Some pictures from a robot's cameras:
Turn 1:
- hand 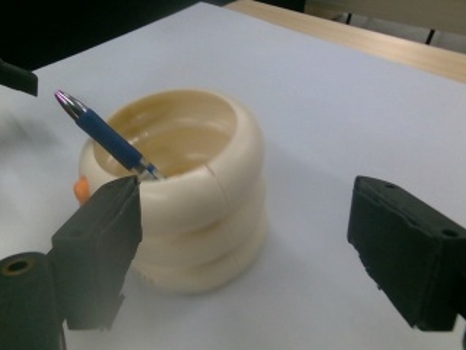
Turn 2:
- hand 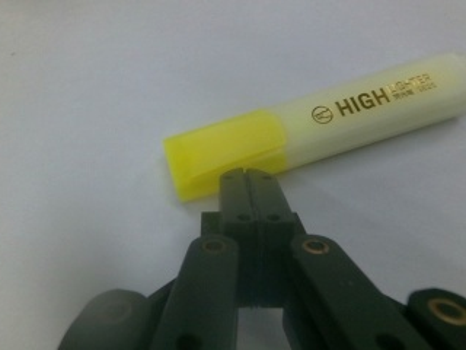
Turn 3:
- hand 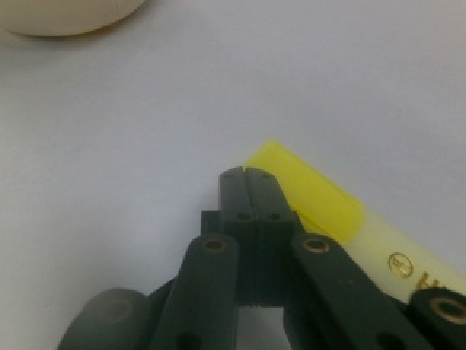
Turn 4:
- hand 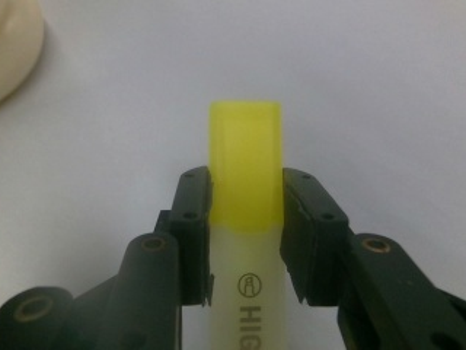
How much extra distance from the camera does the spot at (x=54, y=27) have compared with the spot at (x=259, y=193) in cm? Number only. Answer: 8.8
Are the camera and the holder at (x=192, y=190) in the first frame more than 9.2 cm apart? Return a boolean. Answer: True
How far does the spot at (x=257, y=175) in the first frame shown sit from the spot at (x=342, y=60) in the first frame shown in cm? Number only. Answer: 29.0
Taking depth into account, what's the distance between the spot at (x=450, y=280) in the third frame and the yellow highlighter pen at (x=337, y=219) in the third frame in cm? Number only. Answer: 3.7
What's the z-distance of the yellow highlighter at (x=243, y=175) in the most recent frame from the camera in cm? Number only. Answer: 9.5
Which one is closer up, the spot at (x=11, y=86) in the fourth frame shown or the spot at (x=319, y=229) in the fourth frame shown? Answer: spot at (x=319, y=229) in the fourth frame shown
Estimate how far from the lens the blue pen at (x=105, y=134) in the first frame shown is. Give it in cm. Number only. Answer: 16.3
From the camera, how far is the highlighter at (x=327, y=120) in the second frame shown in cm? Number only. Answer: 11.1
